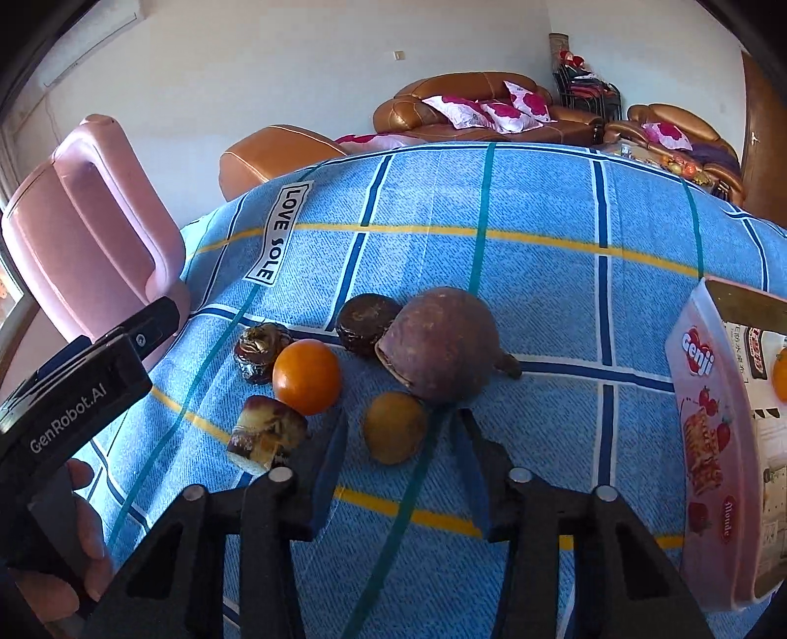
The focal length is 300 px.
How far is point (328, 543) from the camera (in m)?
0.101
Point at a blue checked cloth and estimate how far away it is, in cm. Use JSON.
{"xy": [541, 207], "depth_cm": 16.1}
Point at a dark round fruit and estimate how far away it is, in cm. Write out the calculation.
Pixel: (367, 323)
Opposite edges: (349, 351), (378, 294)
Span in pixels = sqrt((378 - 349)^2 + (351 - 294)^2) = 64 px
Real span ≈ 3.4 cm
Distance = focal length * real span / span in pixels = 300 * 3.4 / 64 = 15.9 cm
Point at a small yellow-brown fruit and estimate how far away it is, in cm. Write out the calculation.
Pixel: (395, 426)
Opposite edges: (363, 419), (424, 437)
Span in pixels = sqrt((424 - 363)^2 + (437 - 419)^2) = 64 px
Real span ≈ 2.5 cm
Distance = focal length * real span / span in pixels = 300 * 2.5 / 64 = 11.7 cm
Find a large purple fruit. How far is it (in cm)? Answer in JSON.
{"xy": [443, 344], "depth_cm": 10.6}
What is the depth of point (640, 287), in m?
0.134
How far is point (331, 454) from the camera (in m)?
0.087
